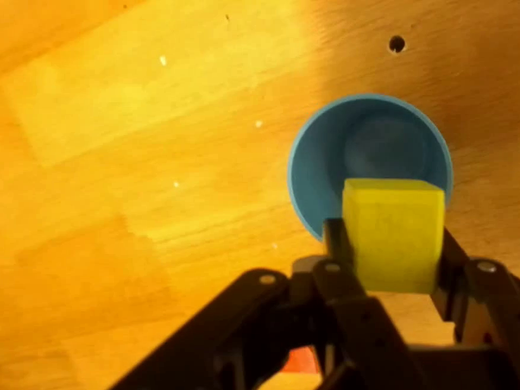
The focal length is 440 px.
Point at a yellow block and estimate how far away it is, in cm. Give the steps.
Location: (394, 208)
Edge pixels: (347, 233), (442, 237)
Apparent size = √((442 − 347)² + (237 − 233)²) = 95 px
True size ≈ 3.1 cm
Distance = focal length × true size / apparent size = 440 × 3.1 / 95 = 14.4 cm
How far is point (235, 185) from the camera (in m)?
0.351
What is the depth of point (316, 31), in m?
0.299
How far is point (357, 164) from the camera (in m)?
0.319
